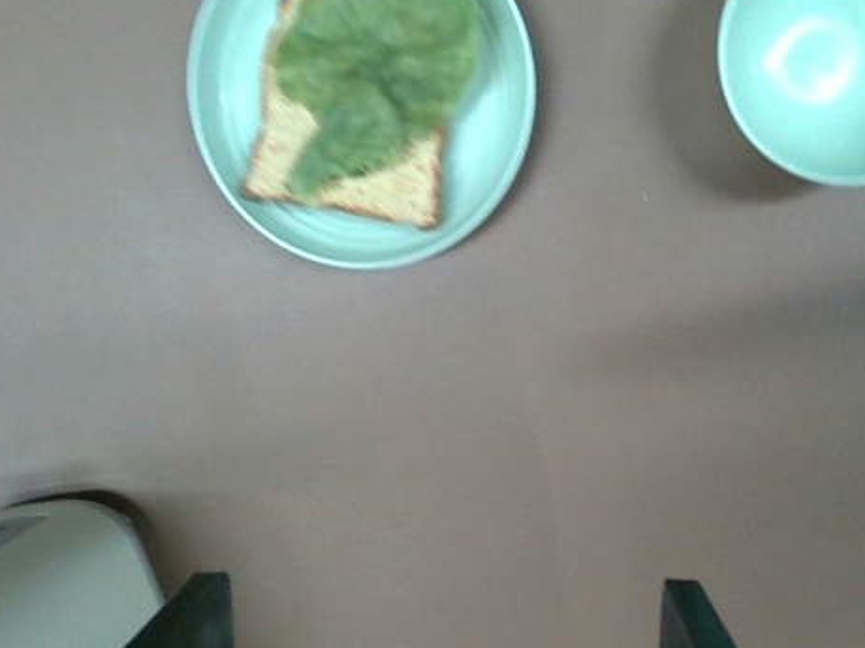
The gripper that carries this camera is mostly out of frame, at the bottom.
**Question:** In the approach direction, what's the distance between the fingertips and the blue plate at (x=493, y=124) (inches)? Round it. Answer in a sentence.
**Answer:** Measured along the approach axis, the fingertips are short of the blue plate at (x=493, y=124) by 11 in.

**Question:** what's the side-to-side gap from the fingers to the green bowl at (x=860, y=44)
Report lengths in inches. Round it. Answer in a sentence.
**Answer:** The off-center distance of the green bowl at (x=860, y=44) from the gripper centerline is 8 in right.

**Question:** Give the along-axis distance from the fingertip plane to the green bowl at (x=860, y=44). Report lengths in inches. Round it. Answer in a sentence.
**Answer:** Projected onto the approach axis, the distance from the fingertips to the green bowl at (x=860, y=44) comes to 10 in.

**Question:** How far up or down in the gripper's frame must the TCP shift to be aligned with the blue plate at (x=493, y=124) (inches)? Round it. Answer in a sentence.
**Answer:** For the arm to point straight at the blue plate at (x=493, y=124), its up/down shift in gripper coordinates is 7 in up.

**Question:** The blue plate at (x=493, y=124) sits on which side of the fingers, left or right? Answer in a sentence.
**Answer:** In this image, the blue plate at (x=493, y=124) sits on the gripper's right.

